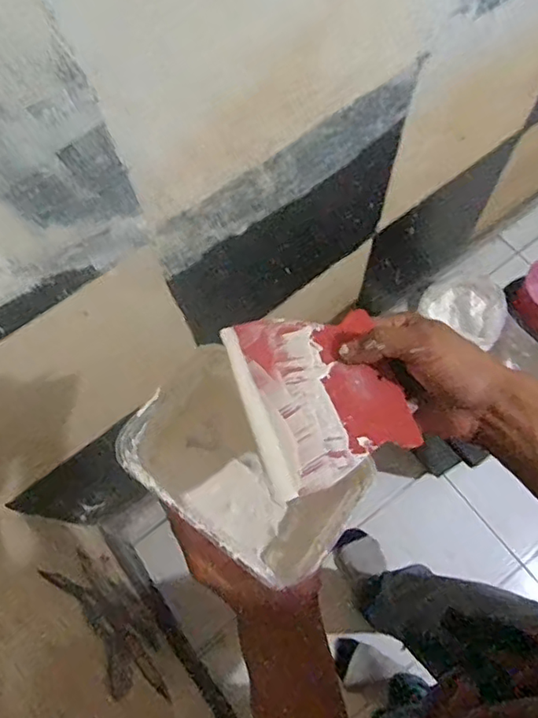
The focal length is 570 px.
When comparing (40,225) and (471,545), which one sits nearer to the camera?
(40,225)

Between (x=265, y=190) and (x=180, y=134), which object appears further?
(x=265, y=190)

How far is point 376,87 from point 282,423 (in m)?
0.50

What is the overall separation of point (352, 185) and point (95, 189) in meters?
0.46

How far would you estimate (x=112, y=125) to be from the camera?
1.581 feet

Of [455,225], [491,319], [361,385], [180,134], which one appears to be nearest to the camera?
[361,385]

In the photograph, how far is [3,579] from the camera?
75.7cm

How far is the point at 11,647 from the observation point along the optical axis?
66.4cm

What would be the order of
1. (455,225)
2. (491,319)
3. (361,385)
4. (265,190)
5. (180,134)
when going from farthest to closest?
1. (455,225)
2. (491,319)
3. (265,190)
4. (180,134)
5. (361,385)

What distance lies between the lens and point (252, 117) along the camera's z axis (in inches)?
23.57

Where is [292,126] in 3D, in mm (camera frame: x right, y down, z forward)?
(27, -263, 649)

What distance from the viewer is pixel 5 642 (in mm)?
663

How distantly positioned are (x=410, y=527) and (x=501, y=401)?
1.01 metres

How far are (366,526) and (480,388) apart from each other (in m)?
1.02

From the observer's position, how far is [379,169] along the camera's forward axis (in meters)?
0.87

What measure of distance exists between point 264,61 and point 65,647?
0.77 meters

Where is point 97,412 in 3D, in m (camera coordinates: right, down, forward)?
(-0.269, 0.083, 0.898)

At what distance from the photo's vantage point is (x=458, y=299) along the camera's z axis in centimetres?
109.6

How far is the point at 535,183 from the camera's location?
1.64 metres

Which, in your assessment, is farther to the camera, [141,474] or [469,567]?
[469,567]

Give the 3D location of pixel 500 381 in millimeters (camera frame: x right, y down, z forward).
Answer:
(154, 15, 382)

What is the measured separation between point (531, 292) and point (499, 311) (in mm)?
197

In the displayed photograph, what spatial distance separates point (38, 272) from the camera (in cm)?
56.0
